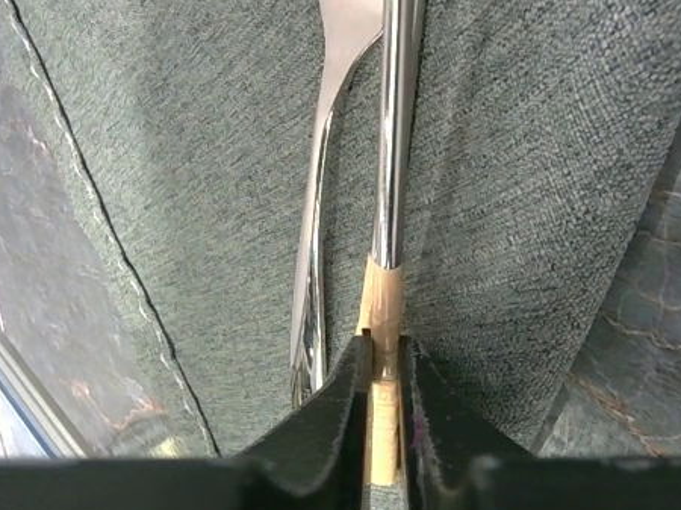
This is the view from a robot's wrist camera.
- point (513,438) depth estimate: 0.082 m.
- shallower of point (73,217) and point (435,87): Point (435,87).
- distance camera to point (504,62): 0.110 m.
